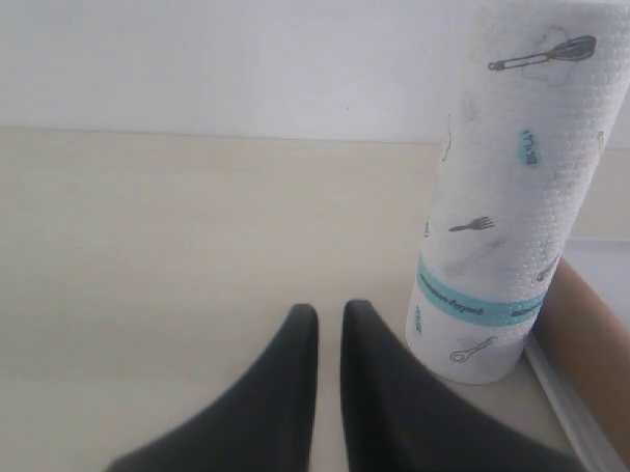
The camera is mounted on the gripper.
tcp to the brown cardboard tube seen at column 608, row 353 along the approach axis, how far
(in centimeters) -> 16.2cm.
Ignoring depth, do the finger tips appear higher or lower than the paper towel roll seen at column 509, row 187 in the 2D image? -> Lower.
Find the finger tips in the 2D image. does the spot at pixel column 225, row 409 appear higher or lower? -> Lower.
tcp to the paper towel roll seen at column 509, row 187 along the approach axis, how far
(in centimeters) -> 15.0cm.
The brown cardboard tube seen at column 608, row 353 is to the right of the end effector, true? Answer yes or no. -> Yes.
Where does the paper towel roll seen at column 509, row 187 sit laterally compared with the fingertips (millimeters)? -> Right: 89mm.
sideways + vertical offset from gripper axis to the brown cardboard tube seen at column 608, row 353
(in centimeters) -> Right: 16.5cm; down: 10.8cm.
